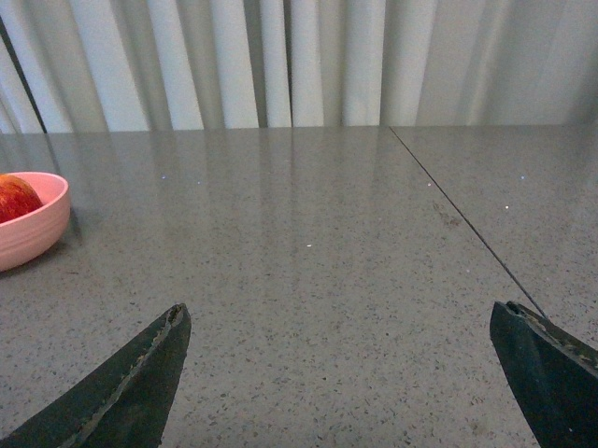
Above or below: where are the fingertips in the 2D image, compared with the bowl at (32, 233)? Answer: Below
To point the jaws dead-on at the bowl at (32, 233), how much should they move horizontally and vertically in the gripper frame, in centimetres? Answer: Left: 23.0 cm; down: 8.7 cm
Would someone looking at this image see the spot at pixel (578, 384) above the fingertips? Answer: No
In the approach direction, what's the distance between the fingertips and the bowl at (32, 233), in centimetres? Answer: 18.5 cm
